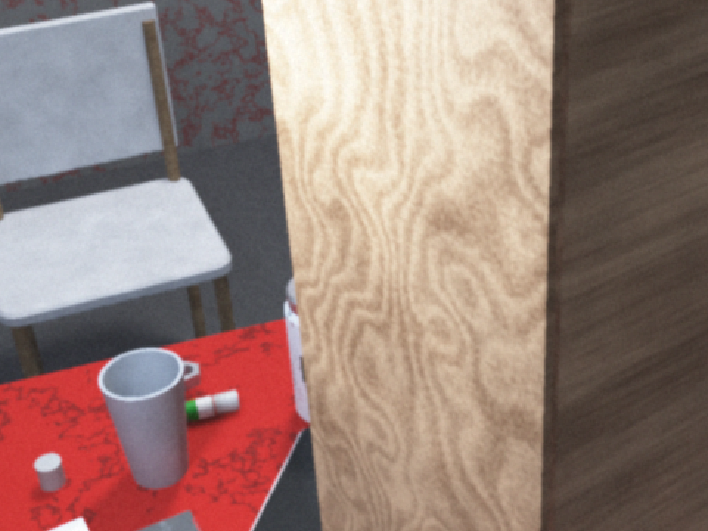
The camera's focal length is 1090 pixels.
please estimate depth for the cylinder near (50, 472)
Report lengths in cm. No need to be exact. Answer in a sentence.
The cylinder near (50, 472) sits 92 cm from the camera.
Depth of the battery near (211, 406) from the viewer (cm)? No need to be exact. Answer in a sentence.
The battery near (211, 406) has a depth from the camera of 99 cm.
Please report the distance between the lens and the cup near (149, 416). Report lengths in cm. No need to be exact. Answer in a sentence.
From the viewpoint of this photo, the cup near (149, 416) is 87 cm away.
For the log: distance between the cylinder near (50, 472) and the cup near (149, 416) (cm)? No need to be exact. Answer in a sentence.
The real-world distance between the cylinder near (50, 472) and the cup near (149, 416) is approximately 12 cm.
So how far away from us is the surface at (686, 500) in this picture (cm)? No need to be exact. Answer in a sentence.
The distance from the camera to the surface at (686, 500) is 52 cm.
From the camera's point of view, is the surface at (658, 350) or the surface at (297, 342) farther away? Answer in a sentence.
As for the surface at (297, 342) and the surface at (658, 350), the farther away is the surface at (297, 342).
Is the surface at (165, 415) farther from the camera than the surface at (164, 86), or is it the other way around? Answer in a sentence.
Measured from the camera, the farther of the surface at (165, 415) and the surface at (164, 86) is the surface at (164, 86).
